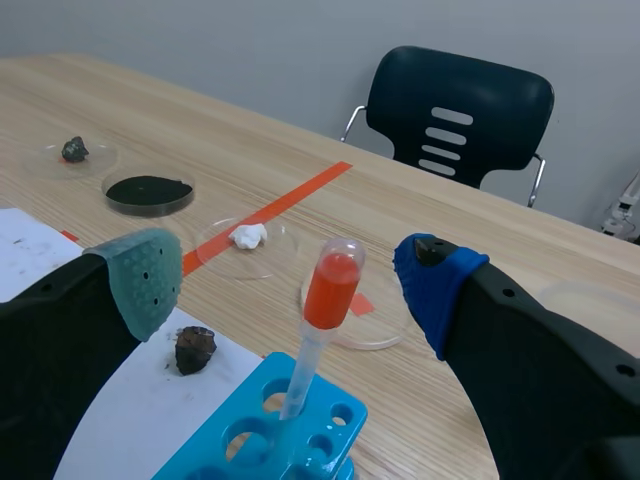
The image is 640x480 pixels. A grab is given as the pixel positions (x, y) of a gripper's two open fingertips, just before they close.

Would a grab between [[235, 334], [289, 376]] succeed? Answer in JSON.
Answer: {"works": false, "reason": "misses"}

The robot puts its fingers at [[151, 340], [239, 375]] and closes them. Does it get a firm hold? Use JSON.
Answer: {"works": true}

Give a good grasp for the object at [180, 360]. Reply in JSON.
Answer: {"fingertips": [[158, 361], [232, 349]]}

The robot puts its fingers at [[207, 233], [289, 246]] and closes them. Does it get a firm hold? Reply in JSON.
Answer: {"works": true}

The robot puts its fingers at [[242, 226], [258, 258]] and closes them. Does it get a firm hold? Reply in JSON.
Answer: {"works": true}

